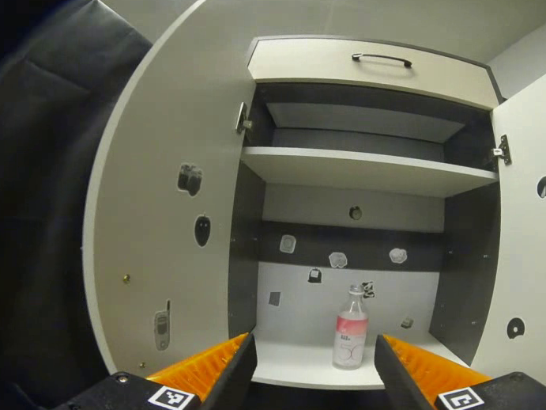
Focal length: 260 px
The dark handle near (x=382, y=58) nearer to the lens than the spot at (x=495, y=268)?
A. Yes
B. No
B
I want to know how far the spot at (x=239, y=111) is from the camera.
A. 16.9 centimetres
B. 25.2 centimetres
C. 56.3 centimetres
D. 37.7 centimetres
D
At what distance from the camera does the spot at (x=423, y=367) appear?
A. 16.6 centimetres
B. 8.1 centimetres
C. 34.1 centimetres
B
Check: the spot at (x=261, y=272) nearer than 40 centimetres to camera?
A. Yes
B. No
B
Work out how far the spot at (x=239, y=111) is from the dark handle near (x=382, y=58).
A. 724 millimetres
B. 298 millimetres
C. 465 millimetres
B
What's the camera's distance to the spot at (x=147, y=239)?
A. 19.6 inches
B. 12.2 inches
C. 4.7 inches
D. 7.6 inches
D
